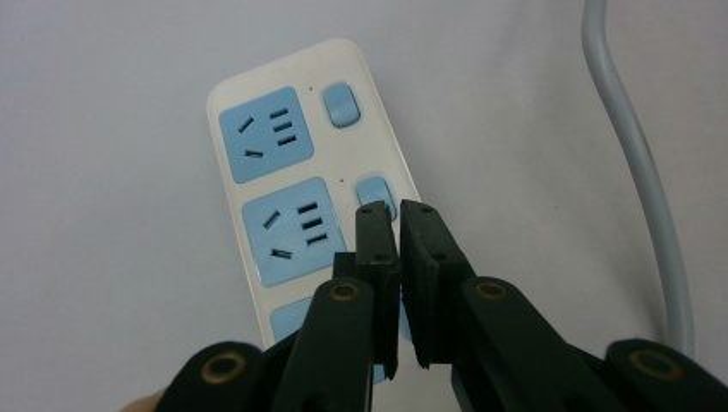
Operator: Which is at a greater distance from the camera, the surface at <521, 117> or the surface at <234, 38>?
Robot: the surface at <234, 38>
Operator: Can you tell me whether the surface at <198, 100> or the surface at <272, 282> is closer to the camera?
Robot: the surface at <272, 282>
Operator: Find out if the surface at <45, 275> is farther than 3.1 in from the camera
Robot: yep
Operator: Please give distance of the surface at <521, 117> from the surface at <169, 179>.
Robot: about 7 in
